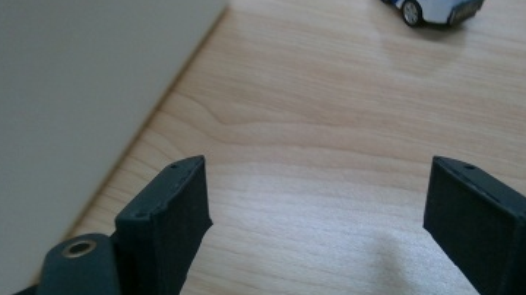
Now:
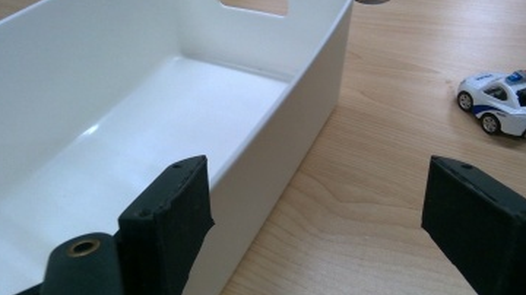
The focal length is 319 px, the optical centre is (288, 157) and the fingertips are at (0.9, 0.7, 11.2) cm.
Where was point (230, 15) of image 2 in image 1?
out of view
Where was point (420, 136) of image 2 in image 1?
[329, 37]
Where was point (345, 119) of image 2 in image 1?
[238, 24]
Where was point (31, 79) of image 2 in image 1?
out of view
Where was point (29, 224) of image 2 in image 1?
out of view
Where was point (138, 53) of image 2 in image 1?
out of view
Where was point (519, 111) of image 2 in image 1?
out of view
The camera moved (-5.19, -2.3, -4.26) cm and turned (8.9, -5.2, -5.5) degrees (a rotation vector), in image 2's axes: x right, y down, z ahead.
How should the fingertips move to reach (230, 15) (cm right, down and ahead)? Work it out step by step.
In image 1: out of view, so can't triangulate
Estimated depth ~ 28.5 cm
Right of the camera ~ -5.3 cm
Down from the camera ~ -12.8 cm
Offset = (right, down, depth) - fingertips = (-5.3, -12.8, 28.5) - (0.9, 0.7, 11.2) = (-6.2, -13.5, 17.3) cm
Between the fingers? no
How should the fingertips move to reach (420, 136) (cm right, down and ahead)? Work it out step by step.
In image 1: (329, 37)
Lens distortion: small
With the camera's turn undone = (329, 37) rotated by (-8.9, 5.2, 5.5) degrees = (365, 95)
Shift in x = 365 - 420 = -55 px
Pixels from centre = 365 - 288 = 77 px
Depth = (focal length * move right - pixels from centre * move ahead) / shift = (319 * (-5.19) - 77 * (-4.26)) / (-55) = (-1655.61 - (-328.02)) / (-55) = -1327.59 / (-55) = 24.1 cm
Right of the camera = (x - centre x) * depth / focal length = (420 - 288) * 24.1 / 319 = 10.0 cm
Down from the camera = (y - centre y) * depth / focal length = (136 - 157) * 24.1 / 319 = -1.6 cm
Offset = (right, down, depth) - fingertips = (10.0, -1.6, 24.1) - (0.9, 0.7, 11.2) = (9.1, -2.3, 12.9) cm
Between the fingers? no
